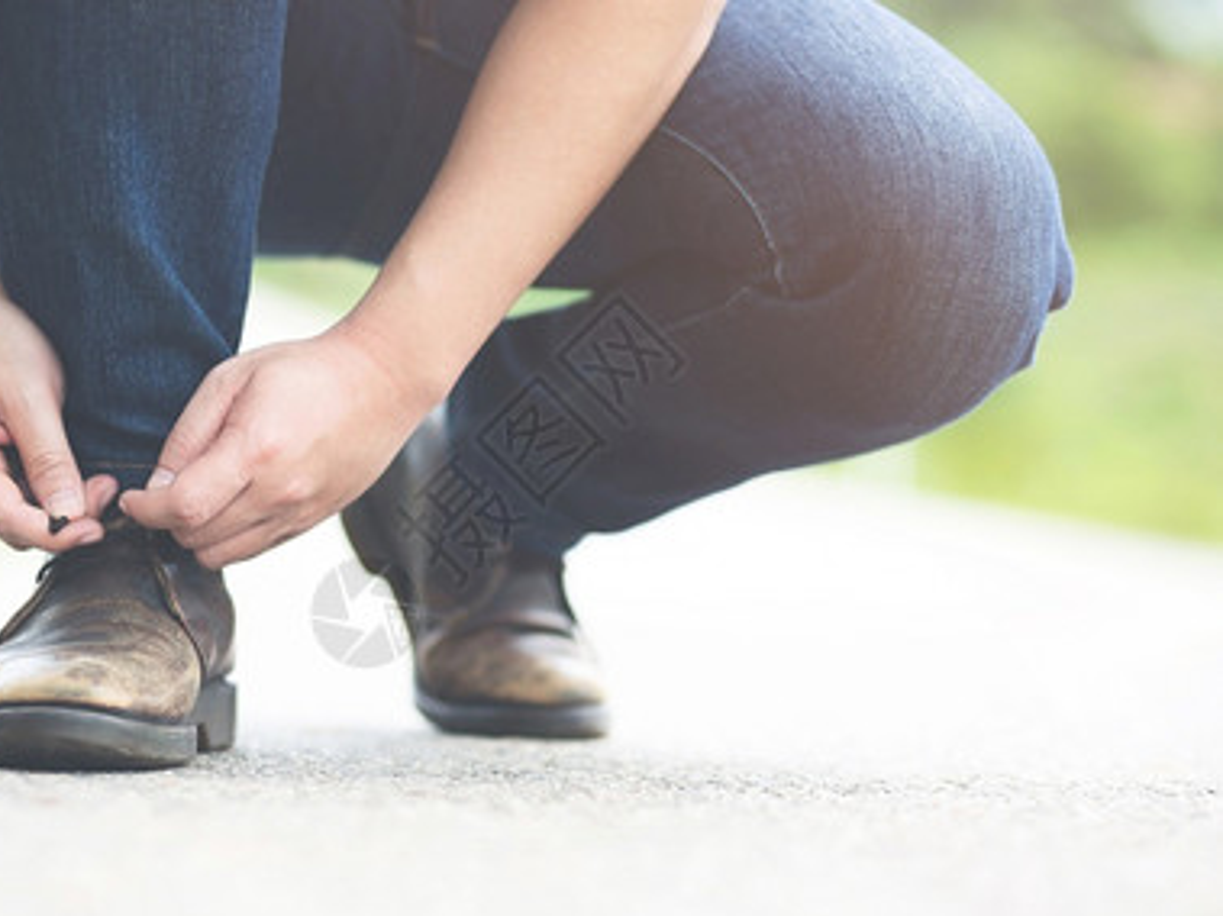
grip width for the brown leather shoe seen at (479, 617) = 0.3 feet
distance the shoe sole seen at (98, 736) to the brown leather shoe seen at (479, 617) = 1.3 feet
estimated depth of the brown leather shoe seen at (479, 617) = 4.9 feet
